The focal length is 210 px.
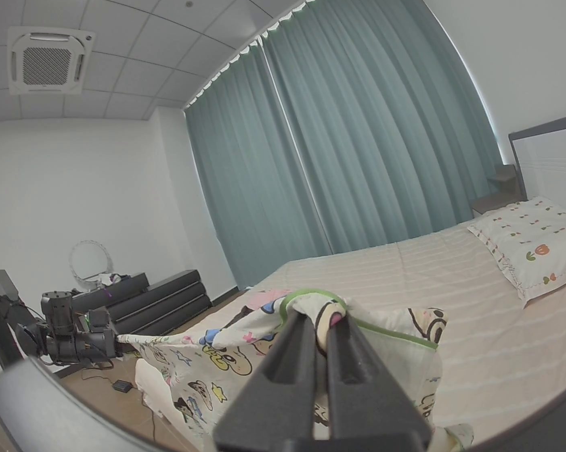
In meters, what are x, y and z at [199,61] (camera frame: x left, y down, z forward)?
(1.092, -1.918, 2.004)

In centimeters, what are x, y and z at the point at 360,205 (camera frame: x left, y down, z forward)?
(-66.6, -16.7, 171.1)

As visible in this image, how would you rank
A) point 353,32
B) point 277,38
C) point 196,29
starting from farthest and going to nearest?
point 277,38 > point 196,29 > point 353,32

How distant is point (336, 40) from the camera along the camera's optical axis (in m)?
1.397

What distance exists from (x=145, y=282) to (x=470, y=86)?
11.858 ft

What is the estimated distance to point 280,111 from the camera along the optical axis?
192.2cm

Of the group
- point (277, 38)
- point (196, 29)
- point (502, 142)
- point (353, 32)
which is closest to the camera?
point (502, 142)

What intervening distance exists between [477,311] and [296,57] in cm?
232.9

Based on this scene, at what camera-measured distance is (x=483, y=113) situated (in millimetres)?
951

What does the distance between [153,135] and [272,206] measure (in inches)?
86.23

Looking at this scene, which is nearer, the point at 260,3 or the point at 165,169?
the point at 260,3

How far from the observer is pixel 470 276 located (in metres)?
0.598

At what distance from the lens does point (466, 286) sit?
1.874ft

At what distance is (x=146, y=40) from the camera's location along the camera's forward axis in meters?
1.401

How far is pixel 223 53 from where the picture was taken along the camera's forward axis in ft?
6.543

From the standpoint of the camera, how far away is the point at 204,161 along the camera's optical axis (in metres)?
2.829

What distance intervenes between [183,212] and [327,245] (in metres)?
1.917

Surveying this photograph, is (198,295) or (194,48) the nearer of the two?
(194,48)

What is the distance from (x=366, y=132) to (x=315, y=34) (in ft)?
3.750

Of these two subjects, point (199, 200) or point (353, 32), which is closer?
point (353, 32)

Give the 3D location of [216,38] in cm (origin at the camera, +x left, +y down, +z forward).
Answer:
(82.4, -199.6, 171.5)

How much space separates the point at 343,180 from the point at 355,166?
0.167 metres

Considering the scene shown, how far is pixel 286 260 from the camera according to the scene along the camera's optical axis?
2368mm
